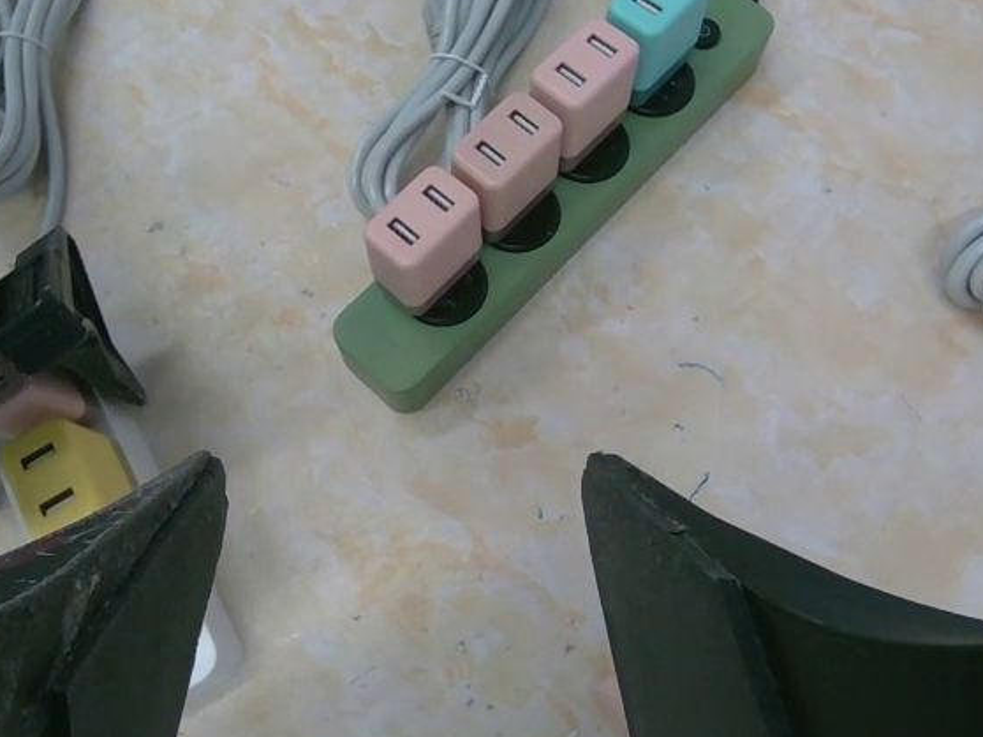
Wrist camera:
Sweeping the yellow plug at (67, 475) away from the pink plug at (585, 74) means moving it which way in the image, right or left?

left

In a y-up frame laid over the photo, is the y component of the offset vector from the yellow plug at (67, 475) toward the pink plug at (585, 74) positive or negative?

positive

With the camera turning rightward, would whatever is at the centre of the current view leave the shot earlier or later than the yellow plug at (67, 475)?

later

